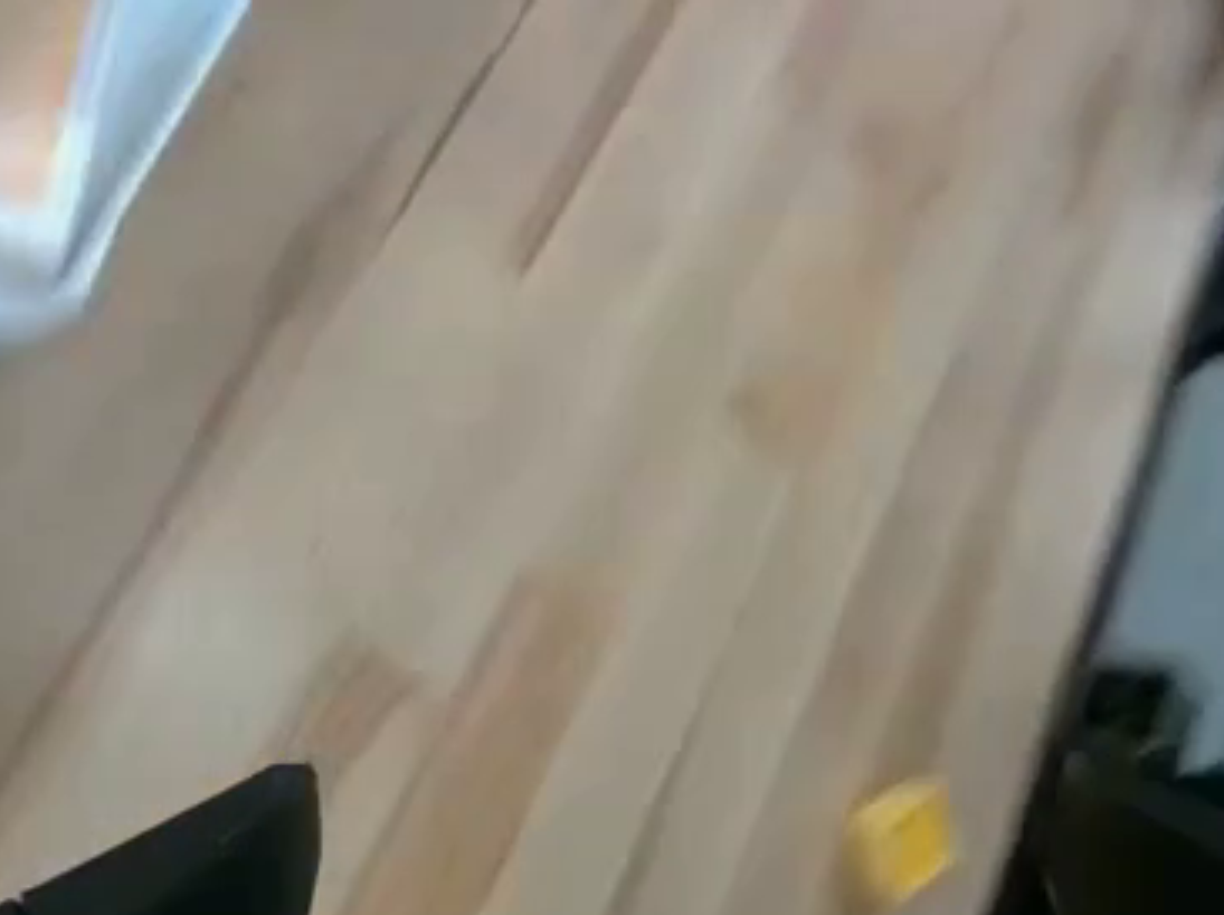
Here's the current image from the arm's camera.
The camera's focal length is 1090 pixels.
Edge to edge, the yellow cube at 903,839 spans 1.6 in.
